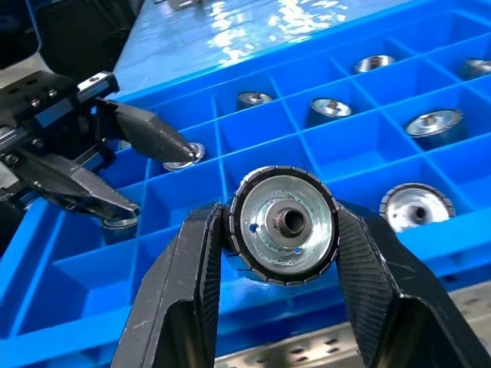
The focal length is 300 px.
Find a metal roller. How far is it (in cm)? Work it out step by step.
Position in the image: (281, 230)
Edges: (282, 166), (282, 284)
Apparent size = 284 - 166 = 118 px
Physical size ≈ 3.7 cm
Depth = focal length × physical size / apparent size = 300 × 3.7 / 118 = 9.4 cm
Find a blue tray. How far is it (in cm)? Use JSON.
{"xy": [69, 287], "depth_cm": 17.9}
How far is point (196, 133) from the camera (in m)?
0.237
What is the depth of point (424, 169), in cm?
16.1
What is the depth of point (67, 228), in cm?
19.8
